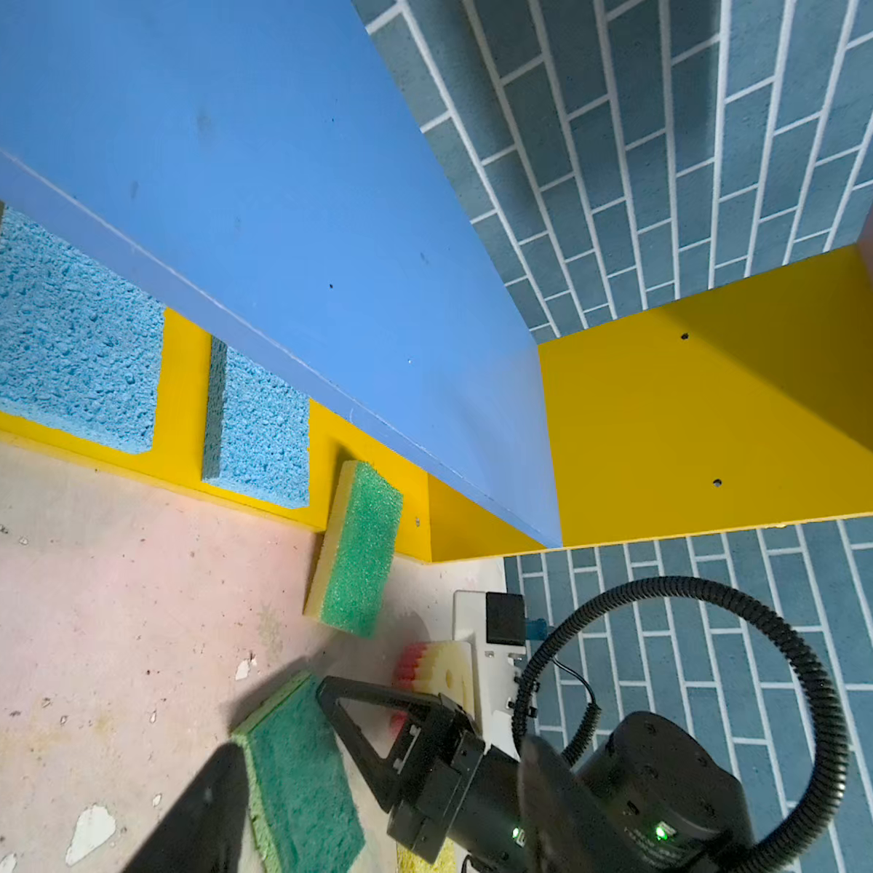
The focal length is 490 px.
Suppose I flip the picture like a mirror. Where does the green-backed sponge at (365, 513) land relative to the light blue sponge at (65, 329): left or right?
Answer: left
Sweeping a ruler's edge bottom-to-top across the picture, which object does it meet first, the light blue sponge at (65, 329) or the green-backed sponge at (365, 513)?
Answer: the green-backed sponge
